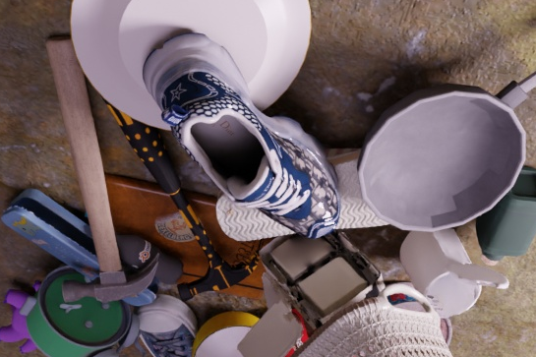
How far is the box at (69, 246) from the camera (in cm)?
110.6
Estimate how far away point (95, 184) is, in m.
0.986
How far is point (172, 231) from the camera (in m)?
1.122
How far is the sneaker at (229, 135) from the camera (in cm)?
88.3
